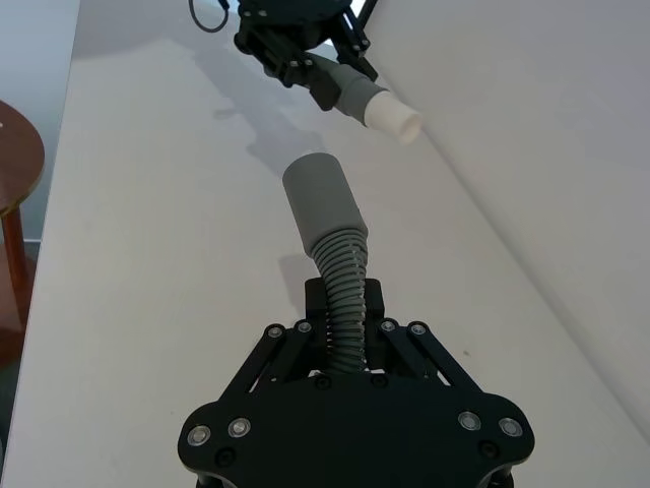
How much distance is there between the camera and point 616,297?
1.483 feet

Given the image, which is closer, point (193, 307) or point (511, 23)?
point (193, 307)

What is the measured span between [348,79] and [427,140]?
41.3 centimetres

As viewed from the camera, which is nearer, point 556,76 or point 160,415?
point 160,415

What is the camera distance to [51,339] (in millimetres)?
248

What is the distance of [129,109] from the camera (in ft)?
1.34

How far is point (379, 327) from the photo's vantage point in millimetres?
152

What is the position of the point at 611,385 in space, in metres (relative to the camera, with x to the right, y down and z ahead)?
(0.312, 0.155, 0.432)

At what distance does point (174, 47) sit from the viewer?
0.51 meters

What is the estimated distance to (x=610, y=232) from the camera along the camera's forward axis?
0.45m

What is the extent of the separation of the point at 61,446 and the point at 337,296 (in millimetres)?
176

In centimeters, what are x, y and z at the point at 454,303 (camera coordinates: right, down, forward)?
(13.5, 6.3, 42.3)

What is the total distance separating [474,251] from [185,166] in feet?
1.15

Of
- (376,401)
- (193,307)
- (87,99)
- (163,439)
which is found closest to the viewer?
(376,401)

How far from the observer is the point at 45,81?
0.93 meters

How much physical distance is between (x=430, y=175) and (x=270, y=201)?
273 mm

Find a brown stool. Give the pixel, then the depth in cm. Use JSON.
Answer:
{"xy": [15, 193], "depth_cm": 66.9}

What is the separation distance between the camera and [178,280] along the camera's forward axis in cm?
30.5
